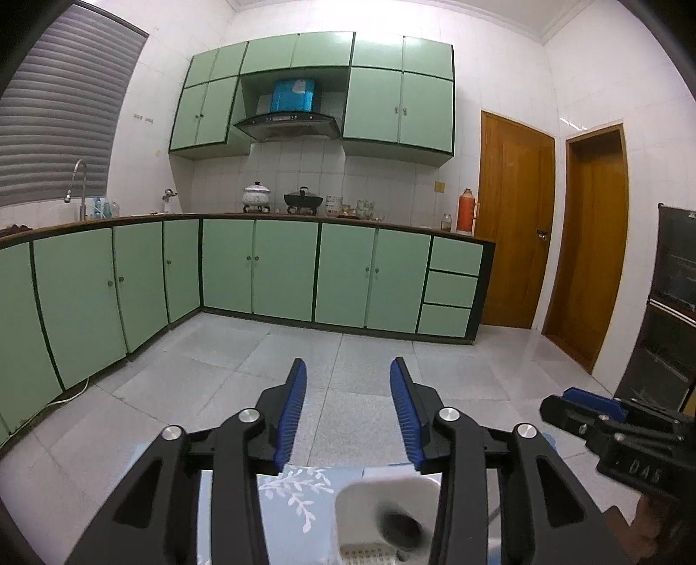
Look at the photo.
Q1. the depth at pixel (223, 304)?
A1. 1.93 m.

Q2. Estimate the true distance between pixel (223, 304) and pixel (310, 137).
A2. 1.59 m.

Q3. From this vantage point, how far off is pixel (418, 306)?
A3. 1.79 m.

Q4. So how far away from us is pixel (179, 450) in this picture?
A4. 0.05 m.

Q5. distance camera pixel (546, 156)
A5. 1.83 m.

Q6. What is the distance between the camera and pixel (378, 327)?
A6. 1.86 m.

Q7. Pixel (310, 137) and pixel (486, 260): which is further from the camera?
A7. Pixel (310, 137).

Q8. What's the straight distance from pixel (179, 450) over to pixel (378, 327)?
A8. 1.84 m.

